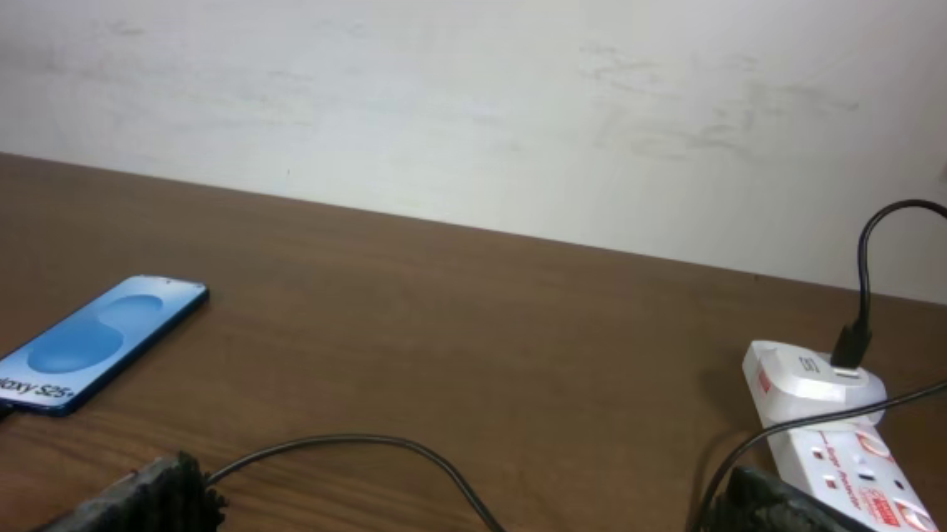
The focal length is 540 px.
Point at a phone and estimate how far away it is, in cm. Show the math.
Pixel: (49, 376)
Endpoints: (6, 404), (197, 282)
Size in the image = √((197 - 6)² + (404 - 282)²) = 227 px
Actual size ≈ 15.8 cm
Depth = focal length · actual size / size in the image = 540 · 15.8 / 227 = 37.6 cm
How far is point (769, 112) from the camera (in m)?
0.52
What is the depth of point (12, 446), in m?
0.30
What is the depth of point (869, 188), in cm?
53.4
